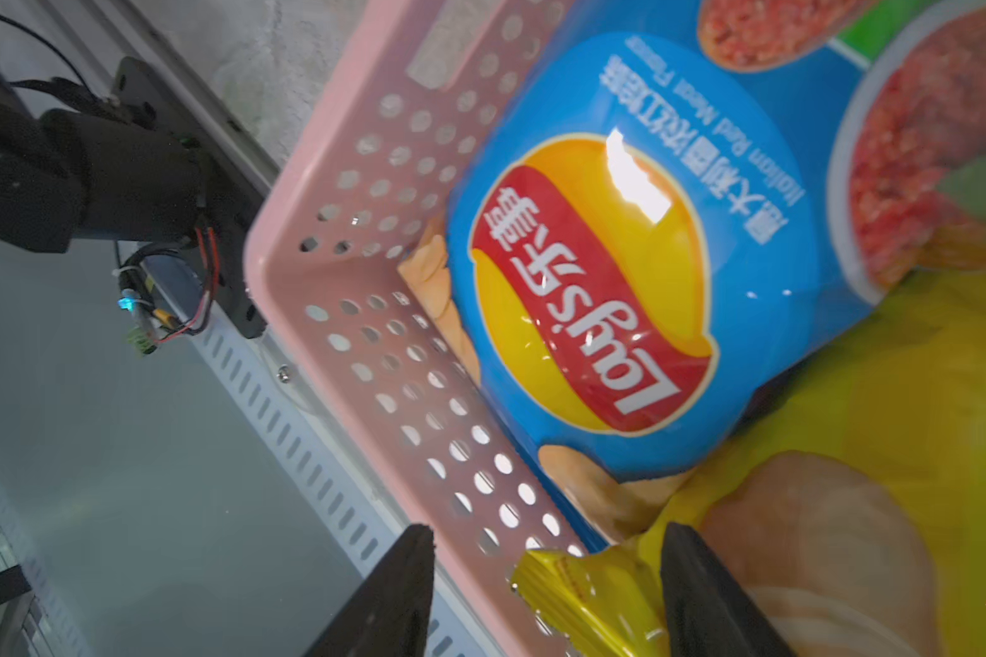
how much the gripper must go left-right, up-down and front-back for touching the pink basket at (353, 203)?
78 mm left; 45 mm up; 102 mm forward.
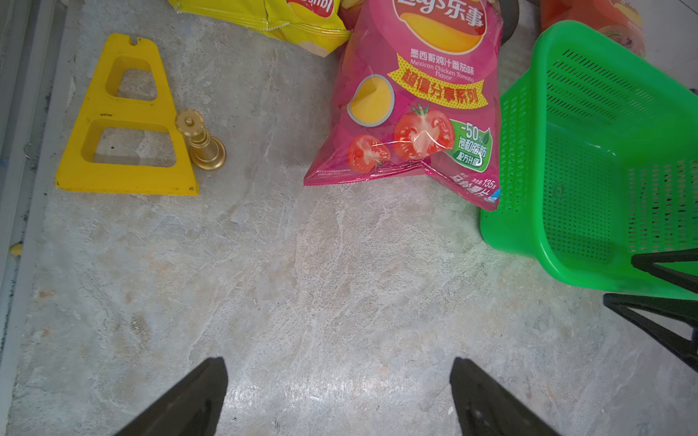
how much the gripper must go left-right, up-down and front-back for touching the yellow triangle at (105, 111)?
194 mm left; 78 mm up; 159 mm forward.
